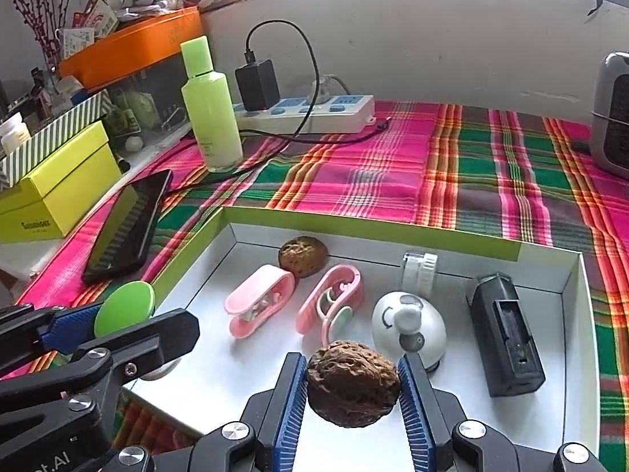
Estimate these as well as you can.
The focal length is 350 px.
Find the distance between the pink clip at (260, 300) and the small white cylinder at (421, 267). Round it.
approx. 4 in
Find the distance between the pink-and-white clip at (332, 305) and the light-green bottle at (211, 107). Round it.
approx. 10 in
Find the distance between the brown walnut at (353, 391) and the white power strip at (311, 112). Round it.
approx. 15 in
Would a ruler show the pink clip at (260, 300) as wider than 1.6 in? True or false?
false
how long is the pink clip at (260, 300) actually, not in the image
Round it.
approx. 2 in
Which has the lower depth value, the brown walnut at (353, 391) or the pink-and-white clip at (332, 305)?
the brown walnut
